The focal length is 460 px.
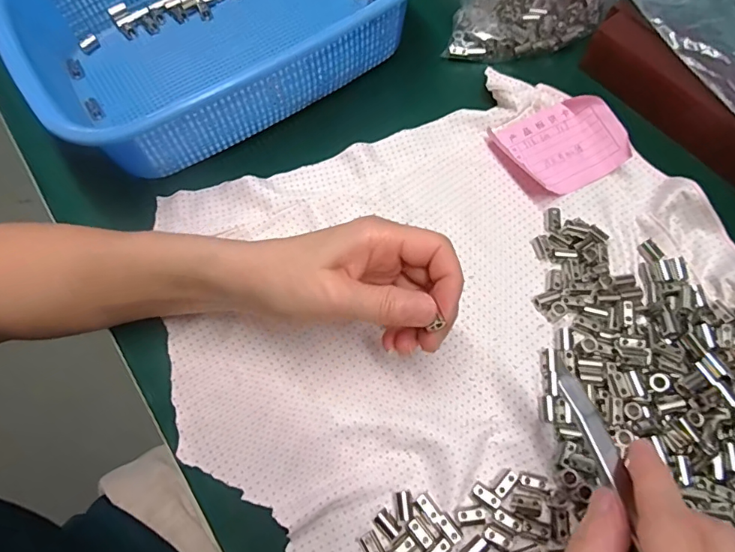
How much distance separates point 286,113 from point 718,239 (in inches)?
12.18

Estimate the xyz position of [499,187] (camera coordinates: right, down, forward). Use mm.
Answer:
(95, -64, 336)

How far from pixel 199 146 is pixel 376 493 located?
0.838ft

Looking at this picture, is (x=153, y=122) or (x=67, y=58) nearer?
(x=153, y=122)

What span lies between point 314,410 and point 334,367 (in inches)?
1.11

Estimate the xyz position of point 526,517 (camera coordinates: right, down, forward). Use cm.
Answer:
(8.4, 12.8, 24.7)

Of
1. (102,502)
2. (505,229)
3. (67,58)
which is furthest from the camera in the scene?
(102,502)

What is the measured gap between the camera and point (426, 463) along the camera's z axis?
263mm

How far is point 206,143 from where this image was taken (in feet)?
1.082

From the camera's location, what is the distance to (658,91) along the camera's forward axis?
13.29 inches

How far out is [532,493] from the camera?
0.250 m

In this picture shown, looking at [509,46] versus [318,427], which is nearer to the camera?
[318,427]

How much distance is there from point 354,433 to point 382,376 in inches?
1.46

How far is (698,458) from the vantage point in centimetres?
24.4

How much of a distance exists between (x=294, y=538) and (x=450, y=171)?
0.257 metres

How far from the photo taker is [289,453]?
0.880ft

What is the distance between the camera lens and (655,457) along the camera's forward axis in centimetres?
18.4

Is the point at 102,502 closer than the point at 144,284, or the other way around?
the point at 144,284

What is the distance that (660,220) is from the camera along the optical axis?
1.001ft

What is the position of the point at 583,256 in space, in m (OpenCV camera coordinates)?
(0.140, -0.012, 0.302)

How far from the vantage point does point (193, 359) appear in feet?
0.953

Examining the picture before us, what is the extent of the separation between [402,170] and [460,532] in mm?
234

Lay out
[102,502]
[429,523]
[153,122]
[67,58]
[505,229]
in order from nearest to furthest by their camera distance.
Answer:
[429,523] < [153,122] < [505,229] < [67,58] < [102,502]
